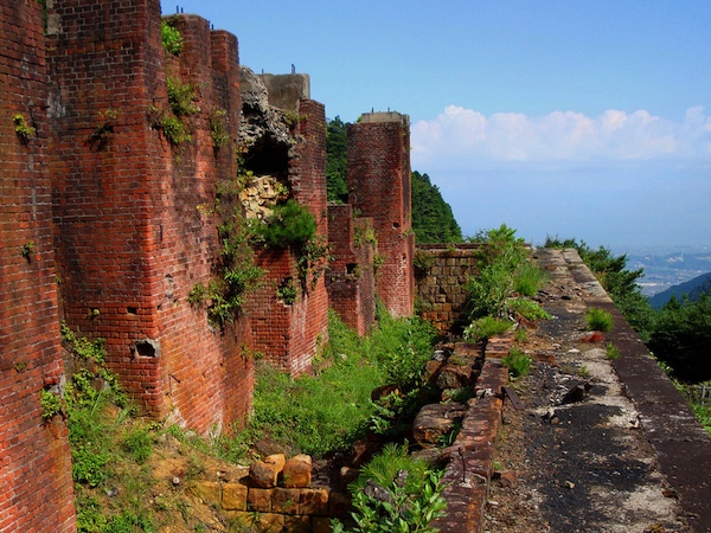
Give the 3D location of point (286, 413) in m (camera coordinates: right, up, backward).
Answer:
(-0.98, -2.08, -10.87)

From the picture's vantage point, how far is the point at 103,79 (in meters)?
7.57

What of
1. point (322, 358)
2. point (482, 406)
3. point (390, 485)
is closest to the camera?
point (390, 485)

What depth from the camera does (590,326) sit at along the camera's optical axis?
34.5 ft

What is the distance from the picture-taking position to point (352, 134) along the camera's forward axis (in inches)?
742

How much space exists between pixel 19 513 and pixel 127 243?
10.0 ft

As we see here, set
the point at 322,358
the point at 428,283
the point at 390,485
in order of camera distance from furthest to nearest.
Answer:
the point at 428,283 → the point at 322,358 → the point at 390,485

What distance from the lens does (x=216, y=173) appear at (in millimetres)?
9394

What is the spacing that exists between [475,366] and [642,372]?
5.67 feet

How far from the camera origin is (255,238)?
1150 centimetres

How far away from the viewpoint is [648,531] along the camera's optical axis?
476cm

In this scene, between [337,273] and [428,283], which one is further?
[428,283]

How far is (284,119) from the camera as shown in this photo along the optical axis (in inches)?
483

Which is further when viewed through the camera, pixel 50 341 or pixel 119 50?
pixel 119 50

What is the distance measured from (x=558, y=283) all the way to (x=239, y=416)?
7.65 m

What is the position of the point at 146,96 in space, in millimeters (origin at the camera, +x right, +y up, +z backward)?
(-2077, 1690, -7583)

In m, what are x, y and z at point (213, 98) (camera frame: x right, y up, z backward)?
(-1.73, 2.05, -9.35)

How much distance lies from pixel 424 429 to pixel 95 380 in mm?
3456

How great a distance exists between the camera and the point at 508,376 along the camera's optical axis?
26.1 feet

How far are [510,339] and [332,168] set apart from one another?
2141 centimetres

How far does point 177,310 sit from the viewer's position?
325 inches

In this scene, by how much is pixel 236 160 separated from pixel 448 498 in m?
6.94
